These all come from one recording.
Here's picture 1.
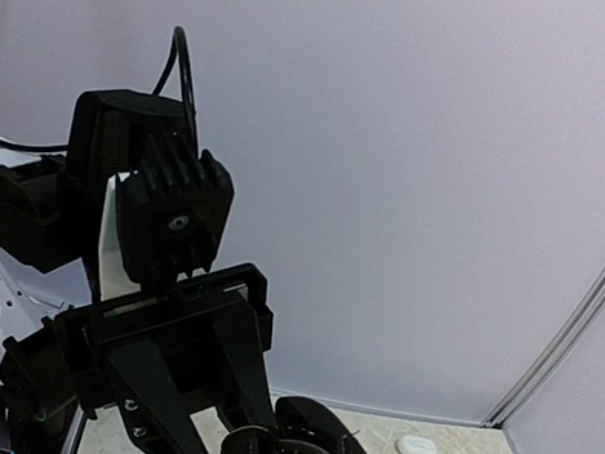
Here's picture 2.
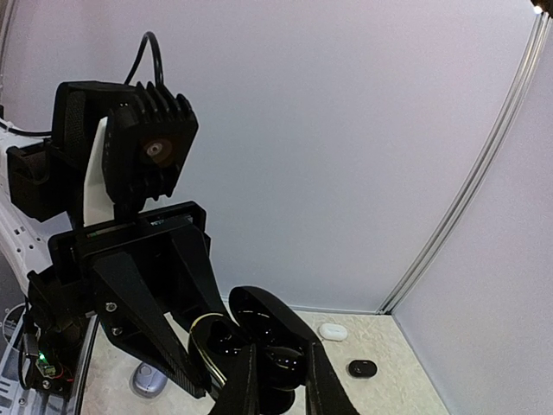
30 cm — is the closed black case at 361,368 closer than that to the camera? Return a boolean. False
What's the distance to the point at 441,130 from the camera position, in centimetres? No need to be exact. 56 cm.
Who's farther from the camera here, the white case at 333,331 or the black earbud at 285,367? The white case.
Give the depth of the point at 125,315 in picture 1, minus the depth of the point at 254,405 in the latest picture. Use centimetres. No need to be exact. 11 cm.
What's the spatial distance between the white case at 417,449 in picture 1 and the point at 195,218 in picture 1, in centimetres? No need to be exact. 59 cm.
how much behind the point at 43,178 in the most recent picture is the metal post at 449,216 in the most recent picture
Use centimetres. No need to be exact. 48 cm.
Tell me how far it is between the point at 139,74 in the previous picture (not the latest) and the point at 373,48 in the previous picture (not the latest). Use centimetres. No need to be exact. 26 cm.
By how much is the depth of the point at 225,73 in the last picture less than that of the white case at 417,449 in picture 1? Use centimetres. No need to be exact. 16 cm.
